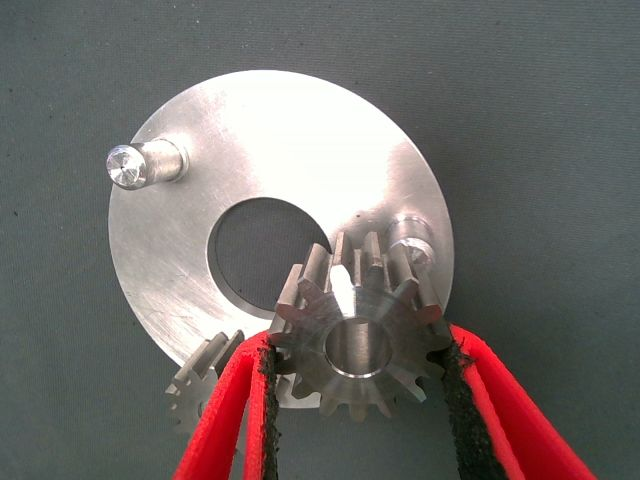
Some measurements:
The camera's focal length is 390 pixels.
Input: As seen in the photo, which lies farther from the camera: the point at (386, 156) or the gear at (358, 339)? Reply in plain English.
Output: That would be the point at (386, 156).
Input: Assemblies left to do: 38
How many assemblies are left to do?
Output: 38 assemblies
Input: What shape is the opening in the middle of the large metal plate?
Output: The opening is round.
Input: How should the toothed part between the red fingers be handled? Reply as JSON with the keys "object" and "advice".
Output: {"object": "toothed metal part", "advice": "Hold it firmly and keep it level, and avoid knocking its teeth against other metal parts."}
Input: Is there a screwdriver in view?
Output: No, there is no screwdriver in view.
Input: Between the point at (475, 436) and the point at (373, 427), which is at greater depth? Reply in plain English.
Output: Farther: the point at (373, 427)
